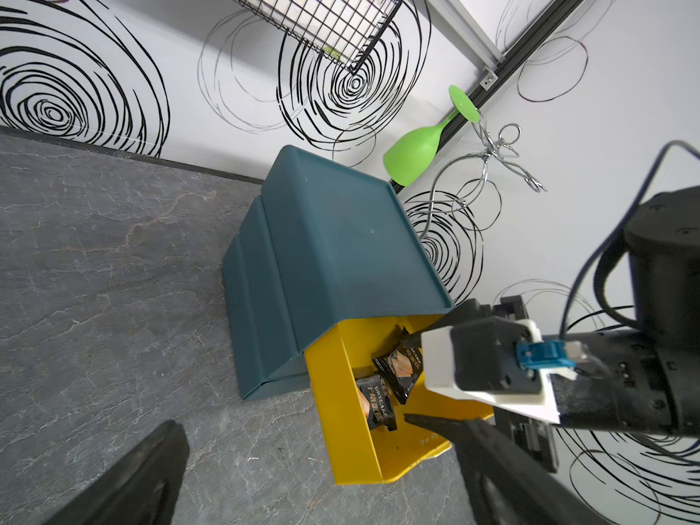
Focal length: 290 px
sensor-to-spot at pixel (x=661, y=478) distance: 55.2cm
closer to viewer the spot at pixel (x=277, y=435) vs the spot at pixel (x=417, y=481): The spot at pixel (x=277, y=435)
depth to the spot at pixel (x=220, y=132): 54.0cm
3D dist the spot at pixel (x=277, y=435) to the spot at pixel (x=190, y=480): 10.9cm
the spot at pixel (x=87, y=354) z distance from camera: 28.8cm
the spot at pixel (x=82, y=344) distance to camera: 28.9cm
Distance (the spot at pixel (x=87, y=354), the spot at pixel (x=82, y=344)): 1.1cm
